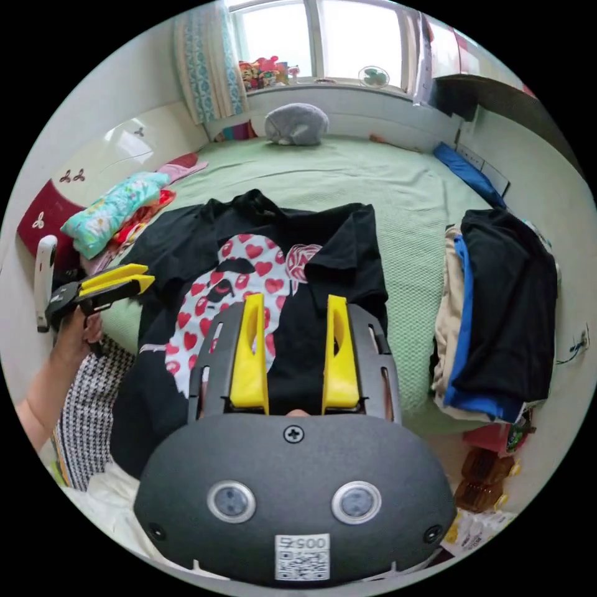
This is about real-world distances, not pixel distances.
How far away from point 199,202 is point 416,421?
0.86 meters

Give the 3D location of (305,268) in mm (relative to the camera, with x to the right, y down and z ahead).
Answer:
(9, -61, 311)

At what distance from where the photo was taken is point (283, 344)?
0.857ft

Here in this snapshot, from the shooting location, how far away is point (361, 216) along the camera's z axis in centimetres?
33.5

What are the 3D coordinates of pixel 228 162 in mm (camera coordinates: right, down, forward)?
(-396, -770, 731)

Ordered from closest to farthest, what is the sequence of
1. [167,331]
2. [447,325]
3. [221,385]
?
1. [221,385]
2. [447,325]
3. [167,331]

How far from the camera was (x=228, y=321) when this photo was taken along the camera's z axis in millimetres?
89

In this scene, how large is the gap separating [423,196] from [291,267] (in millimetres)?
541

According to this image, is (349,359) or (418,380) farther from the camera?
(418,380)

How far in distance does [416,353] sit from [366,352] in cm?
22.6

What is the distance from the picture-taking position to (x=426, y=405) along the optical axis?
20.3 cm

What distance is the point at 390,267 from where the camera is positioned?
0.31 meters

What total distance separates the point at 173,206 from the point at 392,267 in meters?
0.83

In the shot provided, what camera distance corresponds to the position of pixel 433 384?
0.17 meters

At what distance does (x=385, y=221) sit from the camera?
0.37m

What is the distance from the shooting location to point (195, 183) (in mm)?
648

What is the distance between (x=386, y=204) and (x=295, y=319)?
413mm

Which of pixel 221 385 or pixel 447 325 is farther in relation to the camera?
pixel 447 325

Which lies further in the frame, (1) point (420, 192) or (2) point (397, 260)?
(1) point (420, 192)

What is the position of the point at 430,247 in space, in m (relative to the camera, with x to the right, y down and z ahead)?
(0.299, -0.125, 0.322)

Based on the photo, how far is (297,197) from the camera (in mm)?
454

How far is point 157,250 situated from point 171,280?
16.8 cm

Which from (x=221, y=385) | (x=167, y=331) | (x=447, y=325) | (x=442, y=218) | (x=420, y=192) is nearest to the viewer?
(x=221, y=385)
